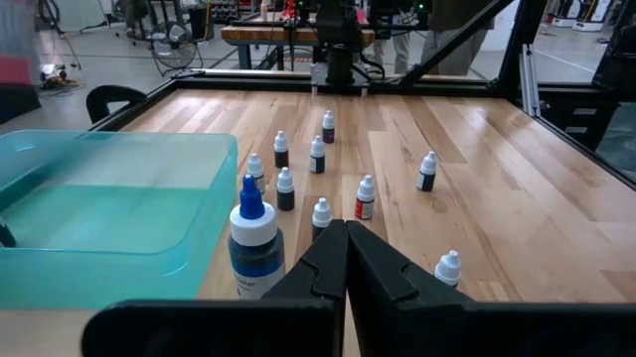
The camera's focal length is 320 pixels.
Of the point at (x=283, y=138) and the point at (x=424, y=60), the more remote from the camera is the point at (x=424, y=60).
The front-to-back separation from the point at (x=368, y=154) back to the point at (x=235, y=77) is 292 mm.
The distance from the camera to the point at (x=337, y=169) comes out to 431 mm.
As for the point at (x=395, y=190) and the point at (x=141, y=289), the farther away is the point at (x=395, y=190).
The actual distance between the point at (x=283, y=138) and the point at (x=141, y=289) is close to 245 mm.
